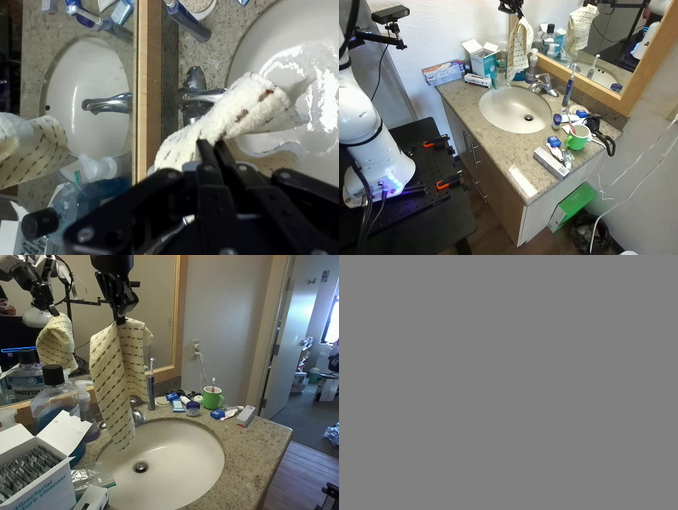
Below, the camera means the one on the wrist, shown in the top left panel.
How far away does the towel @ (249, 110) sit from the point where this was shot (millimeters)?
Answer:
161mm
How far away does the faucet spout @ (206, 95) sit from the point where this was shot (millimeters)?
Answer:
456mm
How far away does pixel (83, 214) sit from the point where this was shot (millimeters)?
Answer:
451mm
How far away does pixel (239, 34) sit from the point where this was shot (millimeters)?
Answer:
536mm
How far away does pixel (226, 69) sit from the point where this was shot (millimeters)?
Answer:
545mm
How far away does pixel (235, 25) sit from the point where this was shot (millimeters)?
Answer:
540mm
